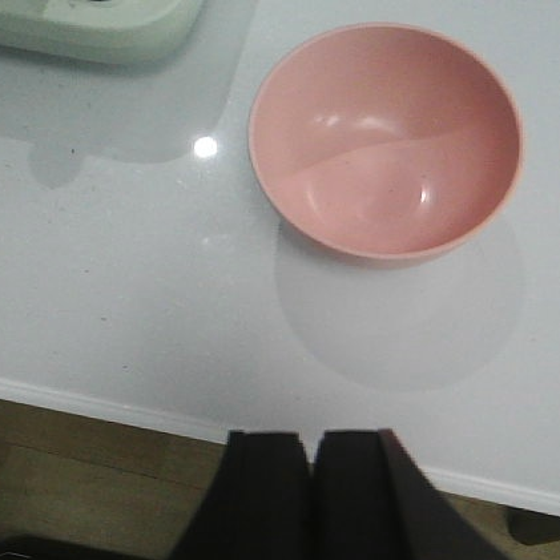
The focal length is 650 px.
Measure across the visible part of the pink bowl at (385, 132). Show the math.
Real size ≈ 13.3 cm
Opposite edges: (250, 141), (519, 141)
Apparent size = 519 − 250 = 269 px
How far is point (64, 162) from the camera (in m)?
0.385
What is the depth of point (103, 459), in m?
1.104
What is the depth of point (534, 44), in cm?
41.9
